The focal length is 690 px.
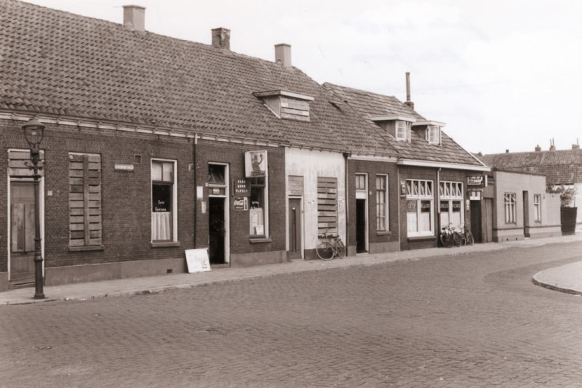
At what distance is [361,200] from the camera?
28.1 meters

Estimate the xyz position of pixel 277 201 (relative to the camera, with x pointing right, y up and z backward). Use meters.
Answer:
(-0.46, -0.26, -23.56)

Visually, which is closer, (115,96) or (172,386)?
(172,386)

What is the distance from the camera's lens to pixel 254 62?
92.7ft

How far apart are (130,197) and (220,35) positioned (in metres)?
11.3

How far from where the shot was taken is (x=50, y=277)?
16953 millimetres

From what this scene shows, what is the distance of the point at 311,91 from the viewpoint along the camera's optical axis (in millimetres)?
29766

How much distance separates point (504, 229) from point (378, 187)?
11.6 metres

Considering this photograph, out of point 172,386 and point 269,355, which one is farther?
point 269,355

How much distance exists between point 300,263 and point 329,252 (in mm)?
2488

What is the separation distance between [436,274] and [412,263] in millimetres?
4757

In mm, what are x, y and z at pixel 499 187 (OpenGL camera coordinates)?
(11168, 331, -37094)

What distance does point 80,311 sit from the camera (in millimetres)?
12555

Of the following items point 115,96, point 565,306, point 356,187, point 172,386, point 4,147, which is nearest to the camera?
point 172,386

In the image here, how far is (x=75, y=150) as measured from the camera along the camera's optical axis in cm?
1761

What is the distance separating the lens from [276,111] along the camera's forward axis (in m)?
25.2

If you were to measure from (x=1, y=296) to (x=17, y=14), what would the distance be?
29.6 ft

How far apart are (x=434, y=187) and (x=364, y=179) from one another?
5.81m

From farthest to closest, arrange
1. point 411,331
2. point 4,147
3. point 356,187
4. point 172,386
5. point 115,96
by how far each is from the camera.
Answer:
point 356,187, point 115,96, point 4,147, point 411,331, point 172,386

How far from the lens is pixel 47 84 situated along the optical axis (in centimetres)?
1797

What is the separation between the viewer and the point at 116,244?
18.5 metres

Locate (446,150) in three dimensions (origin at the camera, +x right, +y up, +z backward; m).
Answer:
(7.75, 2.20, -34.53)

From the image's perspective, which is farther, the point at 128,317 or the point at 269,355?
the point at 128,317
